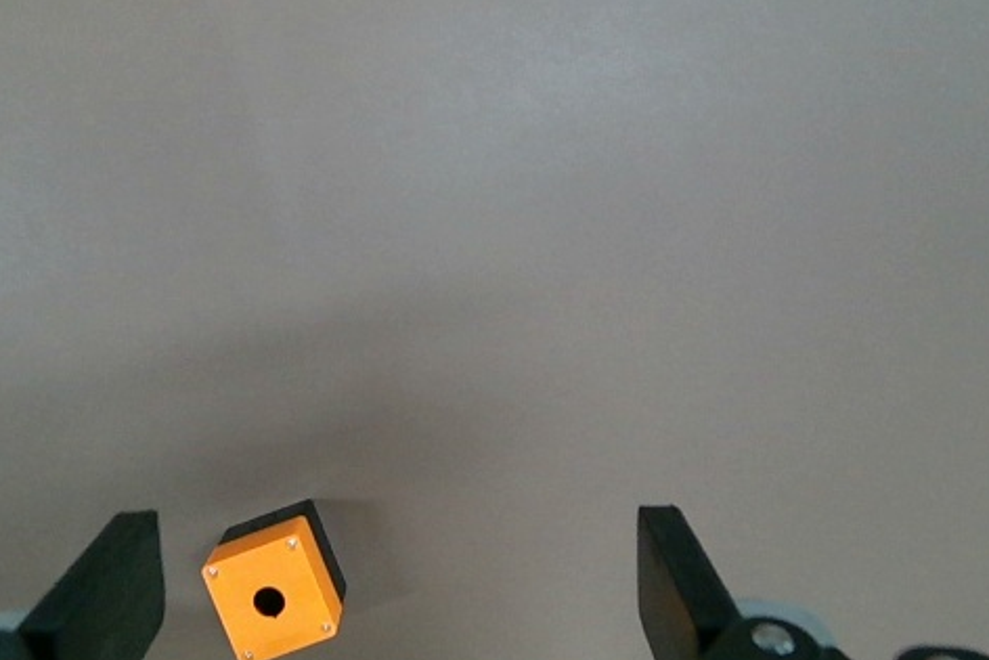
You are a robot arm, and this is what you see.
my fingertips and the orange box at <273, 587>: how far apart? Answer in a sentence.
The orange box at <273, 587> sits 446 millimetres from the gripper's fingertips.
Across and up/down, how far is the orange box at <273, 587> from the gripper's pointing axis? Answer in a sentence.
Aligning the claw with the orange box at <273, 587> in the gripper frame takes 109 millimetres left and 232 millimetres down.
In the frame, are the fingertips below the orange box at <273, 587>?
No.
